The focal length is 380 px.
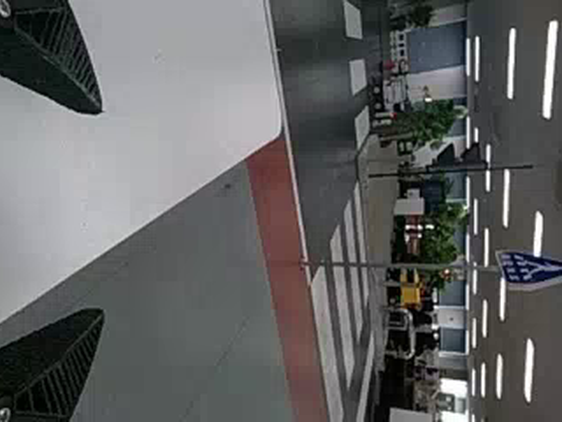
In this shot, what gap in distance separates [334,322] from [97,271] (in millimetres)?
3700

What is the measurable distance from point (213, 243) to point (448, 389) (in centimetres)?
1142.3

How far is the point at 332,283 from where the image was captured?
15.070ft

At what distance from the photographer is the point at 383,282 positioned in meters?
8.788

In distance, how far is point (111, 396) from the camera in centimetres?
133.9

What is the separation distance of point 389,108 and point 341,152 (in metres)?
4.565

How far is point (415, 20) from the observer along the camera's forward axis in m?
11.892

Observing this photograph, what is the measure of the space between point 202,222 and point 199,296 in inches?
14.77

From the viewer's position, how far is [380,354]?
8275mm

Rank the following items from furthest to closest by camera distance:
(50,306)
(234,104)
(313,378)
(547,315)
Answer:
(547,315) → (313,378) → (50,306) → (234,104)

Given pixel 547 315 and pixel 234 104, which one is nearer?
pixel 234 104

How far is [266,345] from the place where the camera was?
2.687 metres

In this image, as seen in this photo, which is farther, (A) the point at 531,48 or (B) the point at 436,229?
(B) the point at 436,229

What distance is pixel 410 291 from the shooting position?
9.448 m

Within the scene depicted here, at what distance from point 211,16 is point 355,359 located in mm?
5942

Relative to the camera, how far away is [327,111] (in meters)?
4.729

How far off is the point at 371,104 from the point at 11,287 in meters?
9.296

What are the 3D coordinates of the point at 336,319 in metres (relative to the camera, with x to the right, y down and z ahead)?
(0.656, 1.302, 4.654)

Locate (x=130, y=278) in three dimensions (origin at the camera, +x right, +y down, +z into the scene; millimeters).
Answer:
(-589, 265, 1454)

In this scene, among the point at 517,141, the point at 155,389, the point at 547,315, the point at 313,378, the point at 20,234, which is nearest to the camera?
the point at 20,234

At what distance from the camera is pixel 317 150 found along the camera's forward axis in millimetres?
4165

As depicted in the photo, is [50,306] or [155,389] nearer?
[50,306]

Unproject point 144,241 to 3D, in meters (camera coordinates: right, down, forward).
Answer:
(-0.561, 0.126, 1.532)
